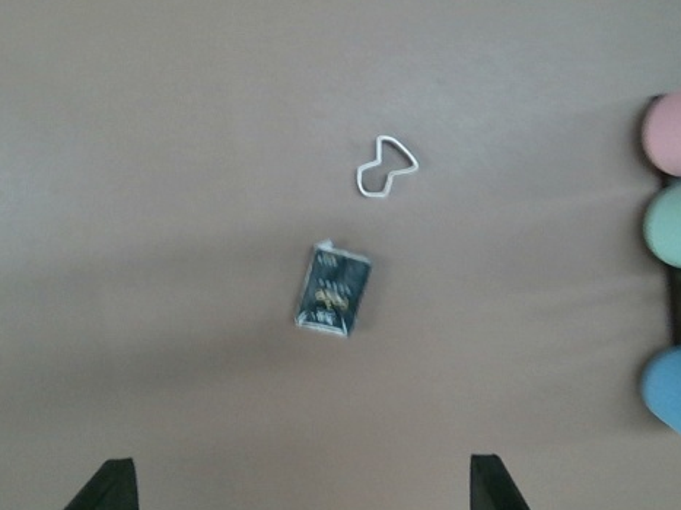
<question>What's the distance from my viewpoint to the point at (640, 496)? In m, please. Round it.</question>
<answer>about 0.56 metres</answer>
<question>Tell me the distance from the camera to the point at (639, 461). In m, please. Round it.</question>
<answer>about 0.55 metres</answer>
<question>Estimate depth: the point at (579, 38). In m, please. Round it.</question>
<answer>about 0.50 metres</answer>
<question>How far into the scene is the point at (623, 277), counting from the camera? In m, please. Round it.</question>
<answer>about 0.53 metres</answer>
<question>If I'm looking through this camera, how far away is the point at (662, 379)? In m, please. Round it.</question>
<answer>about 0.51 metres</answer>
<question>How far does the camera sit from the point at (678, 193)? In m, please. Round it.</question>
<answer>about 0.48 metres</answer>
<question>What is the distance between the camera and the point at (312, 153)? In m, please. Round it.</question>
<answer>about 0.52 metres</answer>
